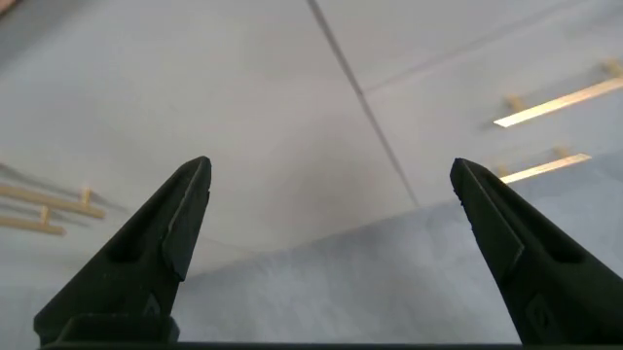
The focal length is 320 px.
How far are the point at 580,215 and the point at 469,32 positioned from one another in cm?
62.4

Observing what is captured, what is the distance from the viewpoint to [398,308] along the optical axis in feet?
2.340

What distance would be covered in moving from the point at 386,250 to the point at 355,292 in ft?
0.418

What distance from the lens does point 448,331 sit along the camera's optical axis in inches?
25.98

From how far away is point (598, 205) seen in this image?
0.602 metres

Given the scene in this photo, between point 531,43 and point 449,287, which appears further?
point 449,287

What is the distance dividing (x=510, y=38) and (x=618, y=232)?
0.613 meters

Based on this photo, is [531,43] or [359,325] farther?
[359,325]

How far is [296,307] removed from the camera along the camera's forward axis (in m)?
0.833

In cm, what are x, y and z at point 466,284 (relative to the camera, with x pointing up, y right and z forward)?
(-23.1, 32.9, 66.3)

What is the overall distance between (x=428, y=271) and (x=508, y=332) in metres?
0.179

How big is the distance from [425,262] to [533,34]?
60.3 centimetres

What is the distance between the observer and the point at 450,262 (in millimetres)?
688

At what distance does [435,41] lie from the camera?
188mm

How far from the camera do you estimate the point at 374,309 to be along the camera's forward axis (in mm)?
740

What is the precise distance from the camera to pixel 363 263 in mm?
779

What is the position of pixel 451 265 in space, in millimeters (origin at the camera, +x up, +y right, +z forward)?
(-199, 306, 685)

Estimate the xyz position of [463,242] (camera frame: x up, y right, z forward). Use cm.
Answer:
(-14.9, 33.5, 68.7)

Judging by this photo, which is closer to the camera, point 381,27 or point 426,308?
point 381,27

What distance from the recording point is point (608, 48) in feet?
0.718

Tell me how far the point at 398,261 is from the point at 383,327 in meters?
0.153
